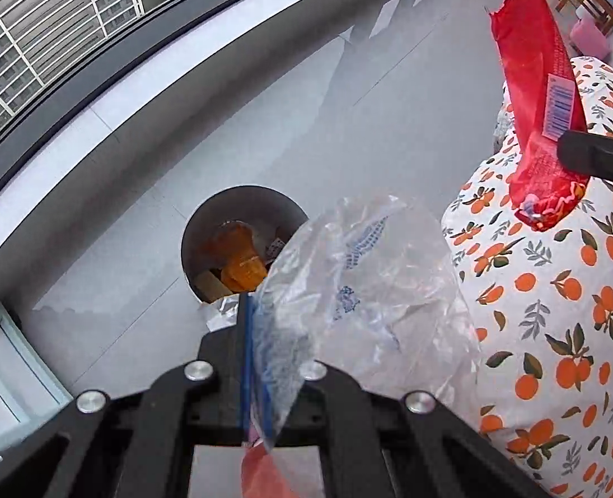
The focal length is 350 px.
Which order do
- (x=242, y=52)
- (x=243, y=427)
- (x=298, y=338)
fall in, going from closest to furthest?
1. (x=243, y=427)
2. (x=298, y=338)
3. (x=242, y=52)

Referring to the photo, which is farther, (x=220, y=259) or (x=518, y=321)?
(x=220, y=259)

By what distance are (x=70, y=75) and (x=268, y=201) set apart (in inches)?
22.02

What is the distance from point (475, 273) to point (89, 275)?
31.15 inches

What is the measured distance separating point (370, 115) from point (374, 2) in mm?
592

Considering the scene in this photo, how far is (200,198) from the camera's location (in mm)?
797

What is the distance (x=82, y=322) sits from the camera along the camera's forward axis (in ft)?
2.24

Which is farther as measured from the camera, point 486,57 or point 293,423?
point 486,57

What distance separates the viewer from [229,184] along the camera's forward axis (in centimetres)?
81.7

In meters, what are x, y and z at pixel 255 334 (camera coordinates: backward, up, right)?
(-0.103, -0.027, -0.015)

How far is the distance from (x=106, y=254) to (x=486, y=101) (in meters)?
1.33

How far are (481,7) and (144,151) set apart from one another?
1746 mm

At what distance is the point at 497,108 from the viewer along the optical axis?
1078mm

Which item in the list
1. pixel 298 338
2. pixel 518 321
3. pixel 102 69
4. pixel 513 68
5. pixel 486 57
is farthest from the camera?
pixel 486 57

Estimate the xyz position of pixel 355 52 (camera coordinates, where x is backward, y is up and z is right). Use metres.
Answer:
(-0.992, 0.635, 0.182)

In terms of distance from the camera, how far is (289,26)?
0.85 metres

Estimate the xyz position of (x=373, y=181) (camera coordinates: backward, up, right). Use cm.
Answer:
(-89.0, 17.7, 18.1)

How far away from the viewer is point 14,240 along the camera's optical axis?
54.7 cm

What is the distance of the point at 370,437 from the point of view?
0.200 ft

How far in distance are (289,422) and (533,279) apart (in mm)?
276

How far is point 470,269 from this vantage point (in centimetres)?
35.2

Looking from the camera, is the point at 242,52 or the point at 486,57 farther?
the point at 486,57

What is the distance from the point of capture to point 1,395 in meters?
0.40
